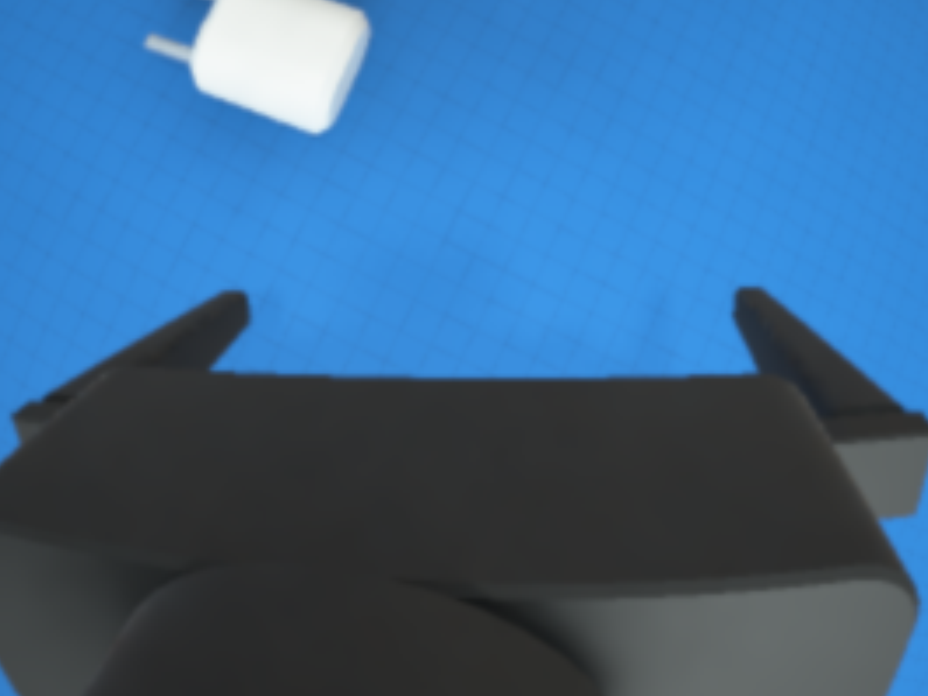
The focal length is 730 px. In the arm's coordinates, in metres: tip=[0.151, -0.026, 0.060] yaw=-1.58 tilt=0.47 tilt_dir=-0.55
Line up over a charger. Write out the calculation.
Charger: at (274, 50)
Spot straight below the gripper: (453, 315)
Offset right in the image: about -0.048 m
Offset up in the image: about 0.063 m
Image right, in the arm's axes = (cos(yaw), sin(yaw)) = (cos(-1.58), sin(-1.58)) = (-0.009, -1.000)
Image up, in the arm's axes = (-sin(yaw), cos(yaw)) = (1.000, -0.009)
Move = offset right * image right + offset up * image up = -0.048 * (-0.009, -1.000) + 0.063 * (1.000, -0.009) = (0.063, 0.047) m
Goal = tip + move = (0.151, -0.026) + (0.063, 0.047) = (0.214, 0.021) m
Length of the move = sqrt(0.063^2 + 0.047^2) = 0.079 m
Lined up before the move (within 0.02 m)? 0.079 >= 0.02, so no
